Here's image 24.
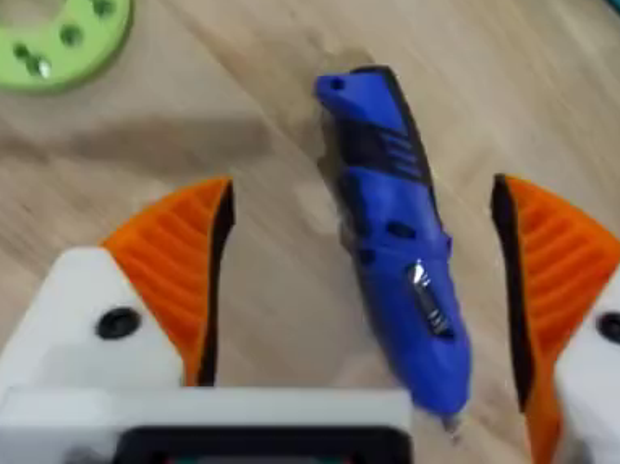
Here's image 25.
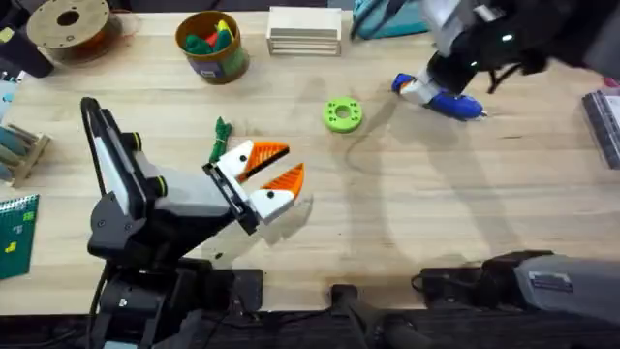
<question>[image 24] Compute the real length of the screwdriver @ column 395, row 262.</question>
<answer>It's about 8.1 inches long.</answer>
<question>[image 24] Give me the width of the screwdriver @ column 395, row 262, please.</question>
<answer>roughly 2.1 inches</answer>
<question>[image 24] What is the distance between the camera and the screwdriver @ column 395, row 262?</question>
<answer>12.4 inches or so.</answer>
